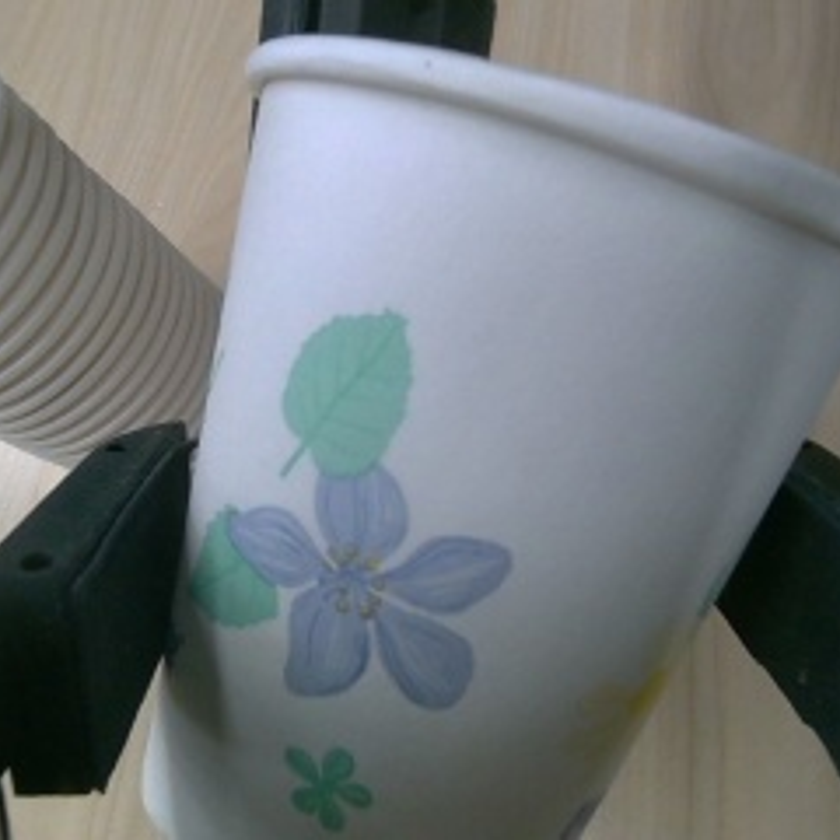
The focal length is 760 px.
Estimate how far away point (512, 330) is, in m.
0.055
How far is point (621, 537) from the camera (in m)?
0.061
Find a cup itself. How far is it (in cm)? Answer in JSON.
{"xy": [558, 285], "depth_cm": 5.4}
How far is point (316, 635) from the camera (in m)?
0.066
